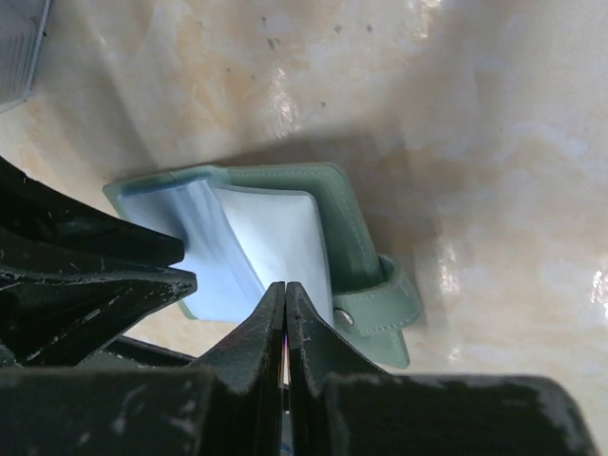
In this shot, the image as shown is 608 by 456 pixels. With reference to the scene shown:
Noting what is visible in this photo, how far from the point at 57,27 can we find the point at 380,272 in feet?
0.573

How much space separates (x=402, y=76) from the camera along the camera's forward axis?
0.128 meters

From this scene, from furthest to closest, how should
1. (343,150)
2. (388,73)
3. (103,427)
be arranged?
(343,150)
(388,73)
(103,427)

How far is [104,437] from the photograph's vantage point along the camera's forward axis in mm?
29

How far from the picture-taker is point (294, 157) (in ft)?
0.543

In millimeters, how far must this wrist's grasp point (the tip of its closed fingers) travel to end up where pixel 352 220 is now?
35

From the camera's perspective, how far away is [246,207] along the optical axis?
177 millimetres

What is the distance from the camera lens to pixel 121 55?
17.1 cm

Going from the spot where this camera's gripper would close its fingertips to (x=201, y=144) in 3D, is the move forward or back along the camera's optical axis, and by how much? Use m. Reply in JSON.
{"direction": "forward", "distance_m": 0.034}

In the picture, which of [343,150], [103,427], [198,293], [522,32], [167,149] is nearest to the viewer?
[103,427]

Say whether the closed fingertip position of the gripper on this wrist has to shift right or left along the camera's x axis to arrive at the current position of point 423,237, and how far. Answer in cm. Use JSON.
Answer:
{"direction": "right", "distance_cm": 5.3}

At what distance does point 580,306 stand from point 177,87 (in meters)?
0.178

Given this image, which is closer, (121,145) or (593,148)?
(593,148)

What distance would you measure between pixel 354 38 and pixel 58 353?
0.540ft

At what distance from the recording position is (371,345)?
7.09 inches

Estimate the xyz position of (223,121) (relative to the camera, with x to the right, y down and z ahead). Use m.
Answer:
(-0.033, -0.044, 0.169)

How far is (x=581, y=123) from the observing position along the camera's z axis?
11.5cm

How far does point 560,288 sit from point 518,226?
3.1 cm

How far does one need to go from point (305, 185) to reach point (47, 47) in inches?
5.54

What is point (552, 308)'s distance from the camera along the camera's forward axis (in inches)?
6.18

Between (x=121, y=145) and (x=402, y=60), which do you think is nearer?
(x=402, y=60)

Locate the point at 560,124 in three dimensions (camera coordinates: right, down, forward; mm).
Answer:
(74, -30, 118)

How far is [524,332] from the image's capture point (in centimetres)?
17.0

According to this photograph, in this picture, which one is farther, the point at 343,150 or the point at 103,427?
the point at 343,150

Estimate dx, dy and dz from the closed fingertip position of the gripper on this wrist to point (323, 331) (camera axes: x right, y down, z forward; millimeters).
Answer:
(11, 3, -52)

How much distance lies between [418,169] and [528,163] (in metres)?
0.034

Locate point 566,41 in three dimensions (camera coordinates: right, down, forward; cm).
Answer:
(6.8, -4.8, 10.6)
